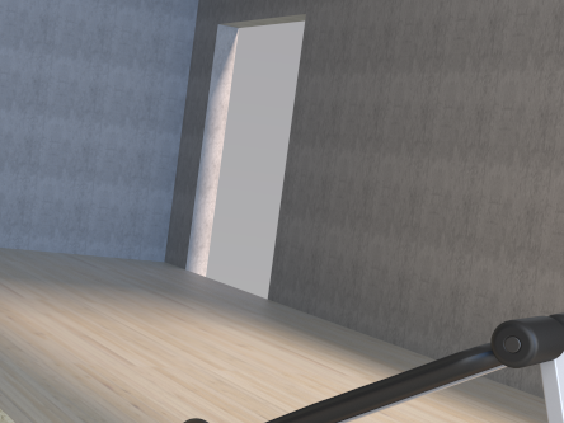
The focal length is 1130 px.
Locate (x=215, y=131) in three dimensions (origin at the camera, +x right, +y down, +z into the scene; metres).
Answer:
(-0.56, -0.67, 9.38)

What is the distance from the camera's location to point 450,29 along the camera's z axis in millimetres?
6595

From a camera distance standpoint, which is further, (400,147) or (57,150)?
(57,150)

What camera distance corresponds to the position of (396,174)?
6.91m

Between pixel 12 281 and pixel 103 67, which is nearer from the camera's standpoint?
pixel 12 281

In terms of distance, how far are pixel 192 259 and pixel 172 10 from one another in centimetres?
214

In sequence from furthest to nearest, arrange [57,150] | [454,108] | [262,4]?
[57,150]
[262,4]
[454,108]

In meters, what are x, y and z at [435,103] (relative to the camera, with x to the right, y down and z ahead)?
(0.88, -0.63, 6.65)

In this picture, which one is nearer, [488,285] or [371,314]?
[488,285]

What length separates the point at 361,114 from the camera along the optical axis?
24.0 ft

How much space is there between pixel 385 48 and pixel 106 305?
7.76 ft

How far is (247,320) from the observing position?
22.6ft

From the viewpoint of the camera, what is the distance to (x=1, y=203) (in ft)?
29.6

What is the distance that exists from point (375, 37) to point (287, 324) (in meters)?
1.91

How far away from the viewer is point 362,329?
7063 mm

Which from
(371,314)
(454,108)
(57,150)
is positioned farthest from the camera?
(57,150)

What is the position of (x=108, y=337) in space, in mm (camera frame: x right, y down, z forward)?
(-864, 628, 5571)

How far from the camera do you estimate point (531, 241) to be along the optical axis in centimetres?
585

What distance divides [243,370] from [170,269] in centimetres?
404

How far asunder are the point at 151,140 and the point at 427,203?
360 centimetres

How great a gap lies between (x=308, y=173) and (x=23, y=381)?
3820 millimetres

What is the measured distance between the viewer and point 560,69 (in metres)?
5.79

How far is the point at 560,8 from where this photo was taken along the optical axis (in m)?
5.83
